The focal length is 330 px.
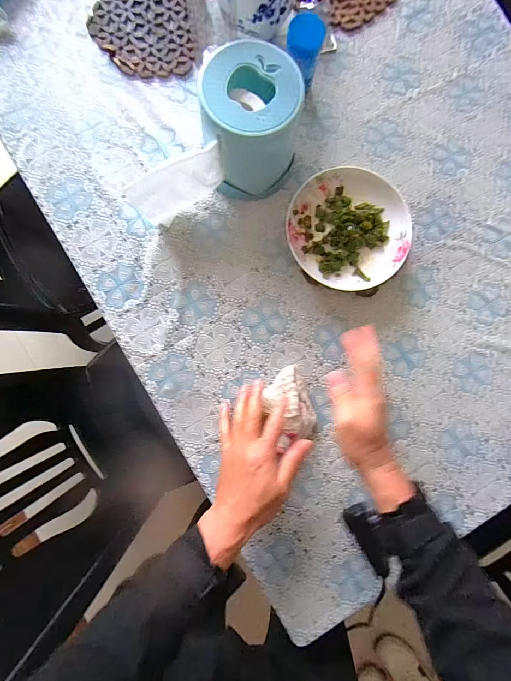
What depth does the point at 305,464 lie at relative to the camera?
0.481 meters

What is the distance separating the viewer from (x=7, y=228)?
825mm

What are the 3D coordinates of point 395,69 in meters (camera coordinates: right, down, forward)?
(0.220, -0.426, 0.521)

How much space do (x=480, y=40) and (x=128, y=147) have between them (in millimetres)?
582

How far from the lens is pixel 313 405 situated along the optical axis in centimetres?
48.0

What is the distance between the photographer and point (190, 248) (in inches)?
19.26

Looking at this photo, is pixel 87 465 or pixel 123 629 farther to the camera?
pixel 87 465

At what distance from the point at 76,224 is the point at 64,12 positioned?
1.065ft

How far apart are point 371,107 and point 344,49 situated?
10.2 cm

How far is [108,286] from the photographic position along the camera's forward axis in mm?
482

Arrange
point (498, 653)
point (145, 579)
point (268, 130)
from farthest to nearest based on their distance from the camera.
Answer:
point (268, 130), point (145, 579), point (498, 653)

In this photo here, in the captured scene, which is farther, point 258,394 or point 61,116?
point 61,116

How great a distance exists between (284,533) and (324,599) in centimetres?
10.9

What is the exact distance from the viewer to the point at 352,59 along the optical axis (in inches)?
20.40

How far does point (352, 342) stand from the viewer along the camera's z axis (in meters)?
0.398

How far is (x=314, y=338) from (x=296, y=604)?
37.8cm

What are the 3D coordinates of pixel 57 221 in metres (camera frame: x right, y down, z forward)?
(-0.287, -0.173, 0.482)

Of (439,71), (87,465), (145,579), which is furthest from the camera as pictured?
(87,465)

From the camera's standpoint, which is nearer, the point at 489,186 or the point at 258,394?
the point at 258,394

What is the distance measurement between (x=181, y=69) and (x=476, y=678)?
0.780 m

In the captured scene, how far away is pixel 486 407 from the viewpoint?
1.642ft

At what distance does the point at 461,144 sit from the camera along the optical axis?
1.704ft

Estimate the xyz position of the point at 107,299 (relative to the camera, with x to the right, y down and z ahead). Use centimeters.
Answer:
(-21.5, -5.9, 48.1)
